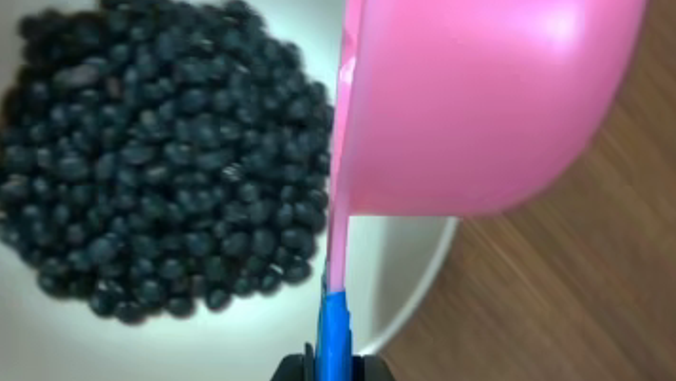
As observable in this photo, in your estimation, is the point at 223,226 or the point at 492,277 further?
the point at 492,277

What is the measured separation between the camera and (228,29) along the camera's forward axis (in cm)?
22.9

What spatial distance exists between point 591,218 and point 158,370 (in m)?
0.226

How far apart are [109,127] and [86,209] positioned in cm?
2.8

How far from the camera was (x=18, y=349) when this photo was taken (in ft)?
0.554

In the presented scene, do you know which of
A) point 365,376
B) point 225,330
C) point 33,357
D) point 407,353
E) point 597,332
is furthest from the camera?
point 597,332

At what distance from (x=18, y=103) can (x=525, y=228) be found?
0.228 metres

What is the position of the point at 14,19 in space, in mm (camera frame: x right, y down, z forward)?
(-107, -57, 200)

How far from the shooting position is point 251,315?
219mm

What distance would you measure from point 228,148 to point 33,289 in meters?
0.077

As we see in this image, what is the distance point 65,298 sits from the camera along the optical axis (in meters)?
0.203

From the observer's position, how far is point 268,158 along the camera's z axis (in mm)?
221

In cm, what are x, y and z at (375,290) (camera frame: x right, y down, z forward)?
(1.2, 3.1, 19.6)

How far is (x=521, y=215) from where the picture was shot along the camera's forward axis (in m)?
0.304

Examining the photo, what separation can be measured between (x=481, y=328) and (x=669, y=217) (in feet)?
0.405

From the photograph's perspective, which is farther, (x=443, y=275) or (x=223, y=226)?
(x=443, y=275)

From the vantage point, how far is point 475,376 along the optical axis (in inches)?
11.42

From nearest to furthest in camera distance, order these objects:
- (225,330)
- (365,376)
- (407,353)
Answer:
(365,376) < (225,330) < (407,353)

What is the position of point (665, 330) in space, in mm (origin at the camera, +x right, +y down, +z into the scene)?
(168, 72, 318)

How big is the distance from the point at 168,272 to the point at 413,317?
124 millimetres

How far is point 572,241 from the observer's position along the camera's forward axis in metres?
0.310

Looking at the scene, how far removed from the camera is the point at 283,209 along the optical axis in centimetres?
22.3
